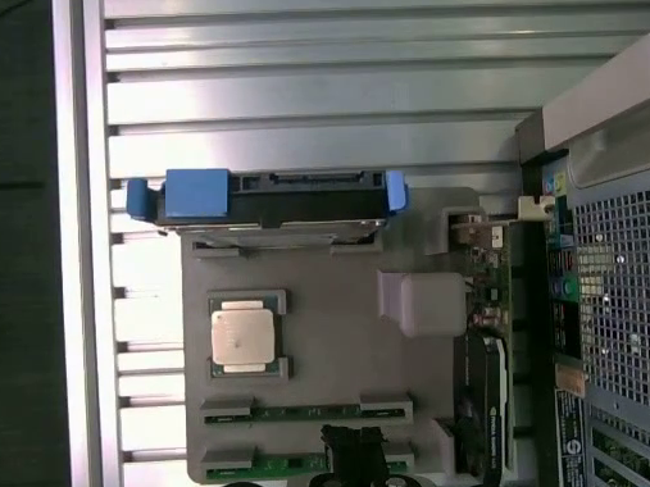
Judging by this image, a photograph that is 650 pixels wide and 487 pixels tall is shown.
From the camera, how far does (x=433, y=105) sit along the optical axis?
0.38 m

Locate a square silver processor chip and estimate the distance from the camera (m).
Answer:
(242, 337), 0.348 m

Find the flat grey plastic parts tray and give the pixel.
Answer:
(331, 328)

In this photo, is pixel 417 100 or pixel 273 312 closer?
pixel 273 312

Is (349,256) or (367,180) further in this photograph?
(349,256)

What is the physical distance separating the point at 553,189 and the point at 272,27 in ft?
0.77

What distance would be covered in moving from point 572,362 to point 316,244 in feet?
0.61

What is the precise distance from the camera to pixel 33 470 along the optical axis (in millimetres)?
1164

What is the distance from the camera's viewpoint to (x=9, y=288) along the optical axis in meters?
1.19

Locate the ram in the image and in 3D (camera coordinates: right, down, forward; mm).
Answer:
(259,465), at (-45, 154, 343)

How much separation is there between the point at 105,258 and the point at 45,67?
1.10 meters

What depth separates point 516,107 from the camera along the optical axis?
0.38 meters

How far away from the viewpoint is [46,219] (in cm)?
120.1

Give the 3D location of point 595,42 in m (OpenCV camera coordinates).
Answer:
(0.207, -0.153, 0.385)

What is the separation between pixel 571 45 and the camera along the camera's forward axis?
38.4 centimetres

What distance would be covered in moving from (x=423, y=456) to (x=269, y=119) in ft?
0.89

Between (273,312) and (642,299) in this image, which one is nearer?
(642,299)

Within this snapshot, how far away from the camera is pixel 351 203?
220 millimetres

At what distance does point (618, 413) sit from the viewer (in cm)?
27.9

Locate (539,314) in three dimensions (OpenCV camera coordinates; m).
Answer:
(0.155, 0.052, 0.361)
